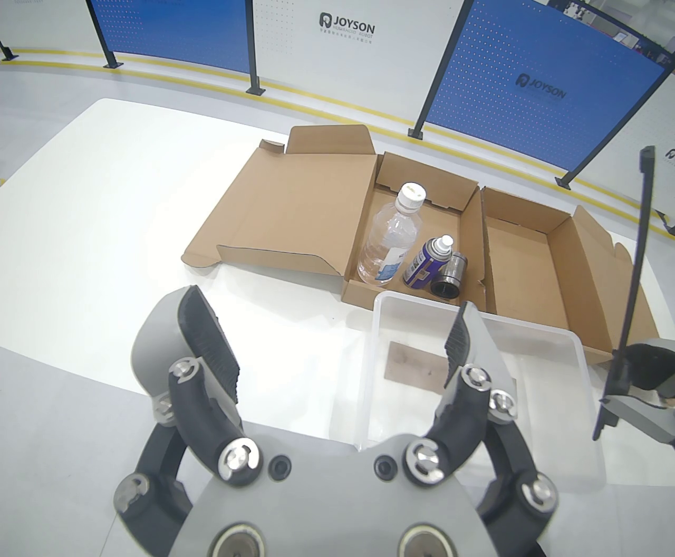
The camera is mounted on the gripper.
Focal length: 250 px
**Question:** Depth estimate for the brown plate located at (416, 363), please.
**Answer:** 38.2 cm

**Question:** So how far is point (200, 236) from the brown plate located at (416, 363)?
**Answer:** 41.4 cm

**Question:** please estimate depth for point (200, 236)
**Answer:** 42.9 cm

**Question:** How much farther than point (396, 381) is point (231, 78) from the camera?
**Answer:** 184.8 cm

